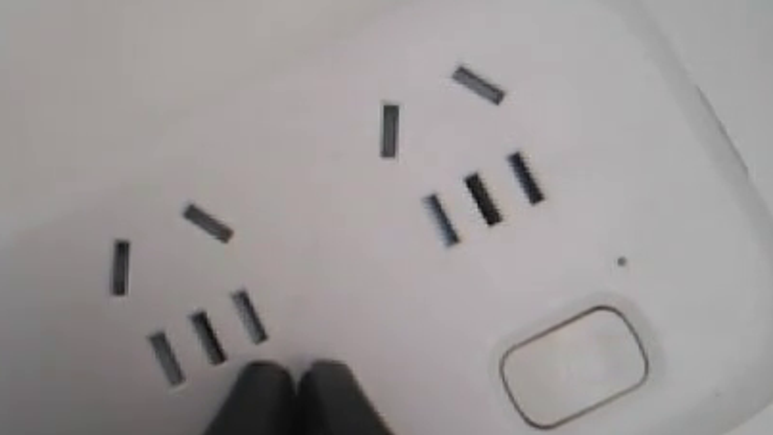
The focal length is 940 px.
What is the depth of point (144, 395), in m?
0.127
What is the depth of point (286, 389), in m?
0.111
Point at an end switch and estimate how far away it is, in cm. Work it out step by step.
Pixel: (574, 363)
Opposite edges: (509, 399), (639, 334)
Size in pixels = sqrt((639 - 509)^2 + (399 - 334)^2) = 145 px
True size ≈ 1.9 cm
Distance from the camera = focal length * true size / size in pixels = 940 * 1.9 / 145 = 12.3 cm
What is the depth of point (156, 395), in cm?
12.7
